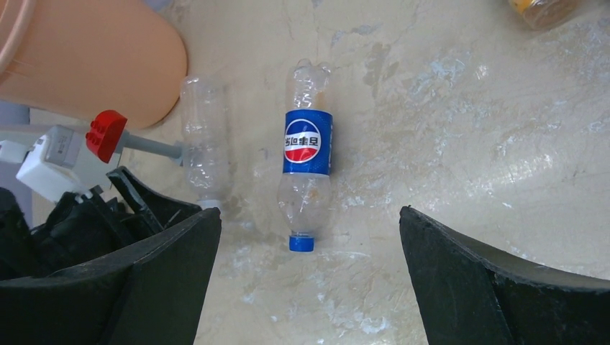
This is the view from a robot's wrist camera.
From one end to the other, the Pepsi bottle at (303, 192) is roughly 232 mm.
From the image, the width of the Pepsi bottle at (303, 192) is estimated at 54 mm.
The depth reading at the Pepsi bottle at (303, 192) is 368 mm.
